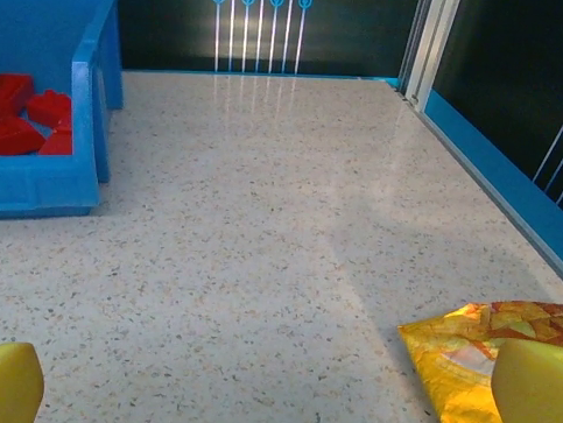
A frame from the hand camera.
The picture puts point [167, 336] at a depth of 25.8 centimetres.
The scene depth at the red legos seen at [8, 122] is 37.1 centimetres.
The actual distance between point [252, 395] and the red legos seen at [8, 122] is close to 30.6 centimetres.
Point [252, 167] is more remote from the camera than point [216, 302] by 12.5 centimetres.
The range from the camera to point [252, 395] is 23.6 centimetres.
Out of point [326, 14] and point [103, 155], closest to the camera is point [103, 155].
